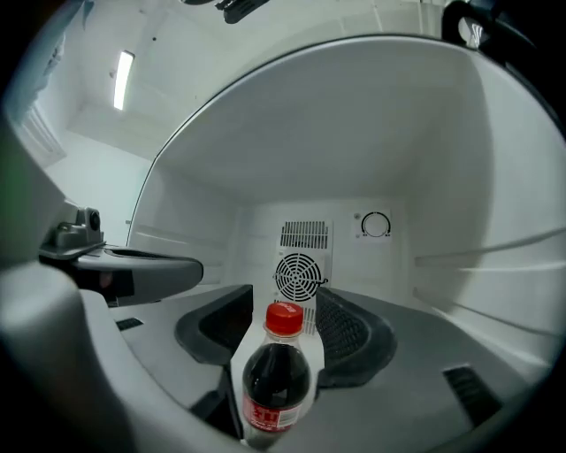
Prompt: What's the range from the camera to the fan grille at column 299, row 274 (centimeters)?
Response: From the viewpoint of this photo, the fan grille at column 299, row 274 is 22.1 centimeters away.

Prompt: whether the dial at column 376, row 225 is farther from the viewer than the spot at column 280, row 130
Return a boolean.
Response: True

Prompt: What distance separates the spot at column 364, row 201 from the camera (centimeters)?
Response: Seen from the camera, the spot at column 364, row 201 lies at a depth of 20.5 centimeters.

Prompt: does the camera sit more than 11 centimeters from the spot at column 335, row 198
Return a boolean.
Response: True

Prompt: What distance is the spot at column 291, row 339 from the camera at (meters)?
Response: The camera sees the spot at column 291, row 339 at a depth of 0.087 meters.

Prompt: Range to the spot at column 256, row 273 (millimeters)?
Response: The spot at column 256, row 273 sits 262 millimeters from the camera.

